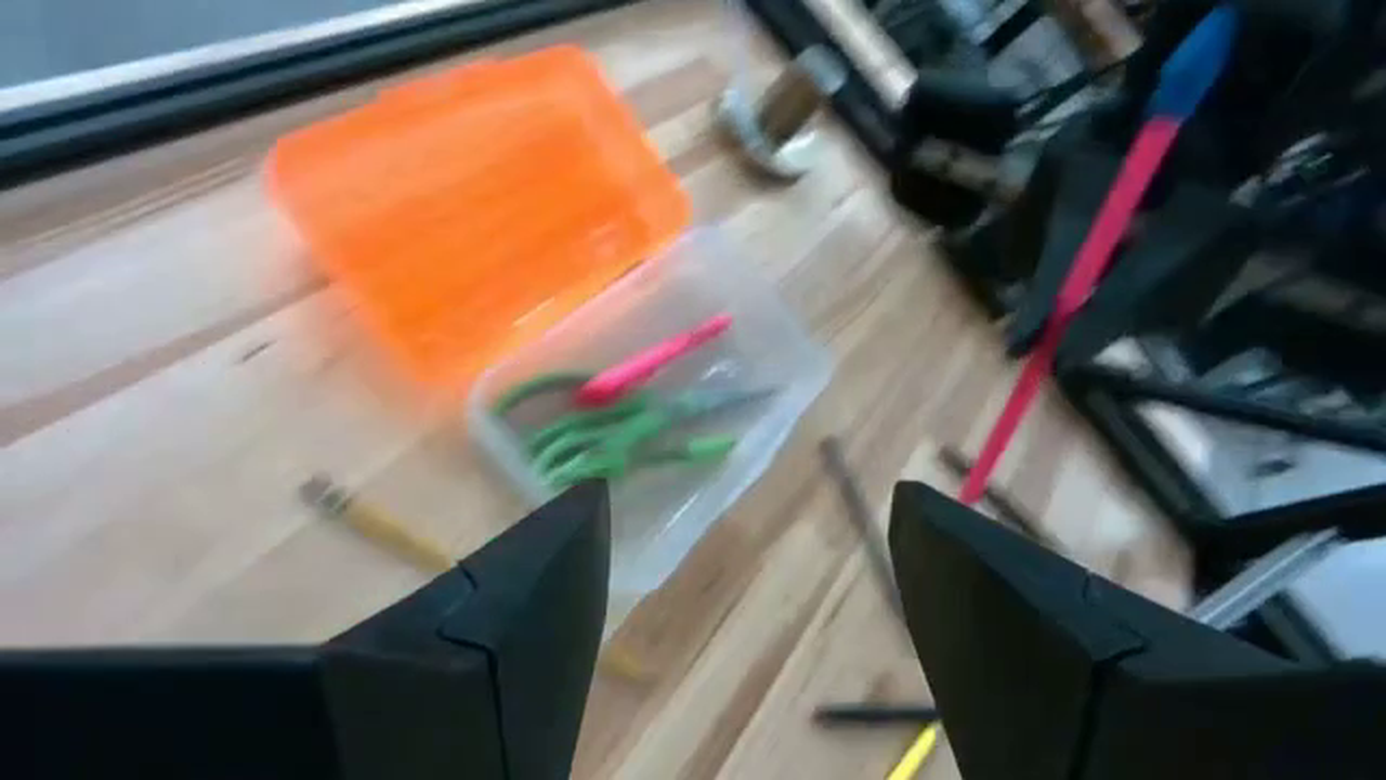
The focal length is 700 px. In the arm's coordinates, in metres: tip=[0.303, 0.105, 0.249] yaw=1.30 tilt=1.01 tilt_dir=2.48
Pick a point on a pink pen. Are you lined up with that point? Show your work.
Pink pen: at (629, 375)
Going straight down, the gripper lands at: (417, 709)
Gap right in the picture ≈ 0.073 m
Gap up in the picture ≈ 0.173 m
Picture right, in the arm's axes = (cos(yaw), sin(yaw)) = (cos(1.30), sin(1.30)) = (0.267, 0.964)
Picture up, in the arm's axes = (-sin(yaw), cos(yaw)) = (-0.964, 0.267)
Move = gap right × picture right + gap up × picture up = 0.073 × (0.267, 0.964) + 0.173 × (-0.964, 0.267) = (-0.147, 0.117) m
Goal = tip + move = (0.303, 0.105) + (-0.147, 0.117) = (0.156, 0.222) m
Length of the move = √((-0.147)² + 0.117²) = 0.188 m
Lined up (within 0.02 m)? 0.188 ≥ 0.02, so no
